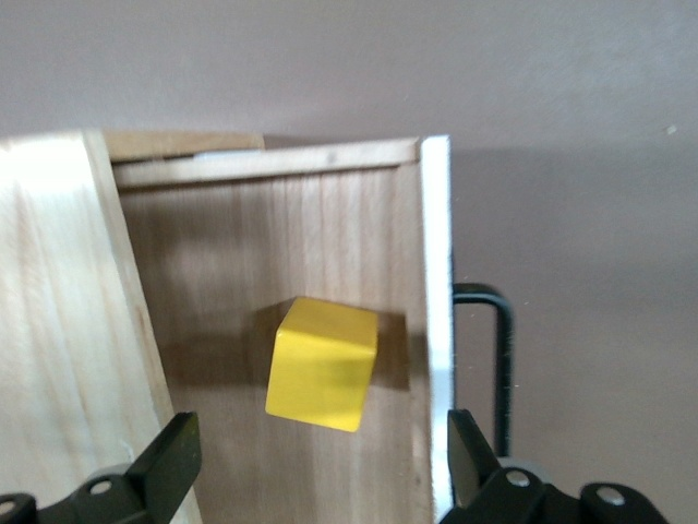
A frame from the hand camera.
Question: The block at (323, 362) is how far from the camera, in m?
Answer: 0.201

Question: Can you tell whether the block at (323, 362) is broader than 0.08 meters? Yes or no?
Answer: no

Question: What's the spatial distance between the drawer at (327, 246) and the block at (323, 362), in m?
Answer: 0.065

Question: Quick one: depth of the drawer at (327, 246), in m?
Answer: 0.233

